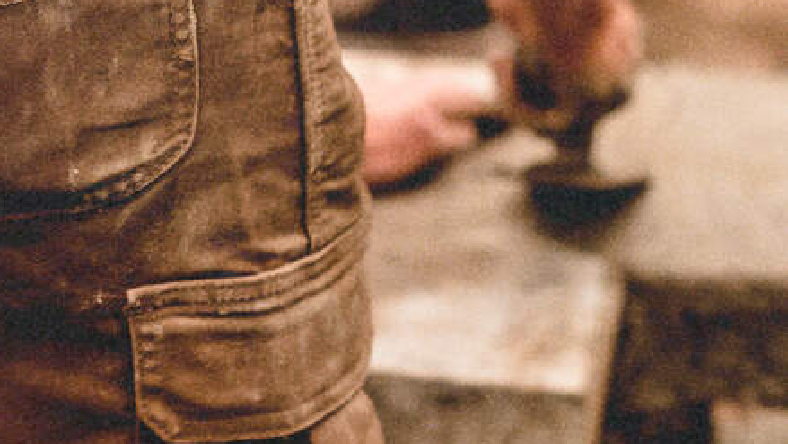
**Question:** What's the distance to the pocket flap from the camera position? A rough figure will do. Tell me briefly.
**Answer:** Depth: 44 in.

